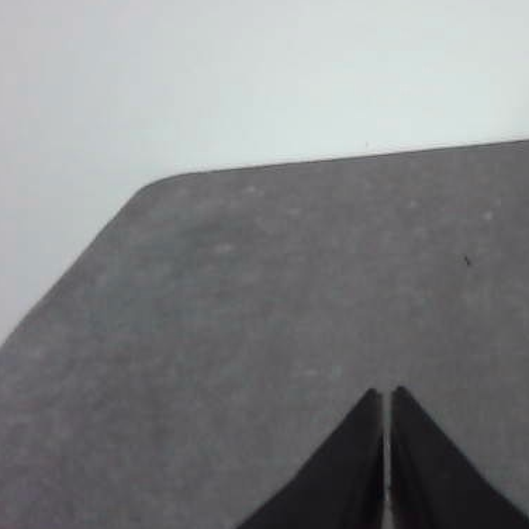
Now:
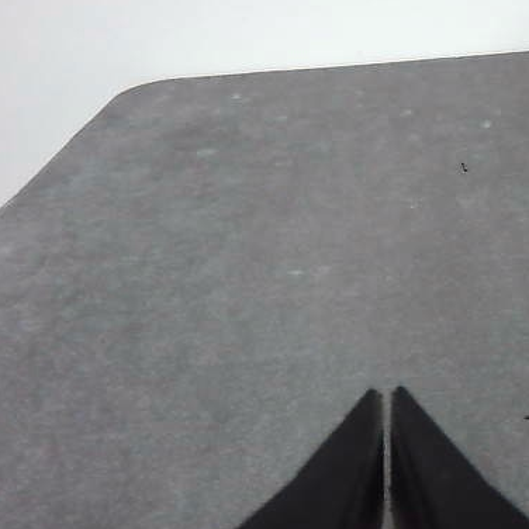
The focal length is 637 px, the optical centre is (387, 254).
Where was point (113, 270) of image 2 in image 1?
[138, 373]
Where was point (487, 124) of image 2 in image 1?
[488, 216]
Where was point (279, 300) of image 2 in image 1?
[295, 402]
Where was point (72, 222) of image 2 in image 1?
[99, 324]
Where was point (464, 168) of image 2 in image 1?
[468, 261]
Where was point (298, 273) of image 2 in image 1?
[313, 373]
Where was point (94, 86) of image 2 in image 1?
[118, 182]
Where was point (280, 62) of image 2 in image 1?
[292, 156]
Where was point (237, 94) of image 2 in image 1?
[252, 188]
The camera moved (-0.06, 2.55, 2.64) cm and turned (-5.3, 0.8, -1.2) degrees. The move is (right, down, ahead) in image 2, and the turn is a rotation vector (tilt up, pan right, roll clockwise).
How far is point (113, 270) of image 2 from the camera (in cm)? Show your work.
Same point in image 1: (138, 373)
Lens distortion: small
Corrected for the turn = (138, 373) rotated by (5.3, -0.8, 1.2) degrees = (129, 308)
Disparity in y = 308 - 270 = 38 px
Pixels from centre = 308 - 254 = 54 px
Depth = (focal length · move down - pixels from centre · move ahead) / disparity = (637 · 2.55 - 54 · 2.64) / 38 = (1624.35 - 142.56) / 38 = 1481.79 / 38 = 39.0 cm
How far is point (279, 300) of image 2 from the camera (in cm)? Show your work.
Same point in image 1: (295, 402)
Lens distortion: small
Corrected for the turn = (295, 402) rotated by (5.3, -0.8, 1.2) degrees = (285, 339)
Disparity in y = 339 - 300 = 39 px
Pixels from centre = 339 - 254 = 85 px
Depth = (focal length · move down - pixels from centre · move ahead) / disparity = (637 · 2.55 - 85 · 2.64) / 39 = (1624.35 - 224.4) / 39 = 1399.95 / 39 = 35.9 cm
